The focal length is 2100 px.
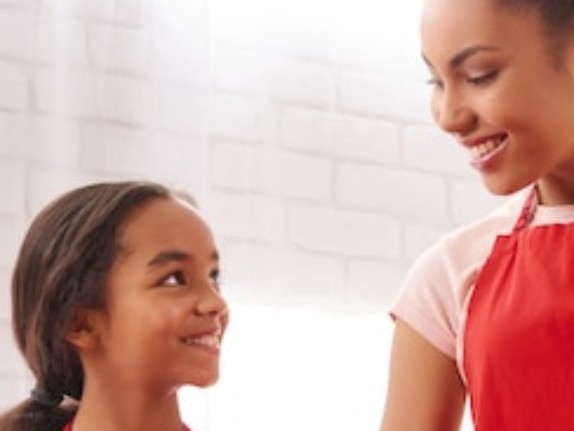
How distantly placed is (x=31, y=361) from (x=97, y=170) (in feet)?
3.14

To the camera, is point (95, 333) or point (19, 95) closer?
point (95, 333)

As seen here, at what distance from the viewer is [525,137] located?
75.3 inches

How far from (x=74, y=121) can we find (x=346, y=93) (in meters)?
0.62

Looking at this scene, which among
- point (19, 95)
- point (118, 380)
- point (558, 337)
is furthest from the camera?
point (19, 95)

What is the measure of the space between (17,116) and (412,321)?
61.0 inches

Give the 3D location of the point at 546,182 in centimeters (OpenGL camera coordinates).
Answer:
(25, 3, -204)

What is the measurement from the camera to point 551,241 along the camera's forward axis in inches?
77.6

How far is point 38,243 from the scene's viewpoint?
258cm

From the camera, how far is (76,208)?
2564 millimetres

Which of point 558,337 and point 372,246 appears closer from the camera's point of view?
point 558,337

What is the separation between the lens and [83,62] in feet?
11.5

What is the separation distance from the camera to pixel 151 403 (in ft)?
7.95

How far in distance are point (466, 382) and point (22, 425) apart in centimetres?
70

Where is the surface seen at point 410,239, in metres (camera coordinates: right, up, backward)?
(0.23, -0.04, -3.92)

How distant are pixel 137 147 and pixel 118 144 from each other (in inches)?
1.4

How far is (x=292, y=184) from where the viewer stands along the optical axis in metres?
3.78

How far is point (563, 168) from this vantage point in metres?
2.01

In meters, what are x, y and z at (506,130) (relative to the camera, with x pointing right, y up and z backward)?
(0.20, 0.08, -1.91)

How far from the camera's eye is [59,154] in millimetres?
3448

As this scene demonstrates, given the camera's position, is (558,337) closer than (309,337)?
Yes

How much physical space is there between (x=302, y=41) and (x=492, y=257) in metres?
1.87

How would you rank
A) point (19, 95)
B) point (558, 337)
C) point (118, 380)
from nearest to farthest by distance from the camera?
point (558, 337)
point (118, 380)
point (19, 95)
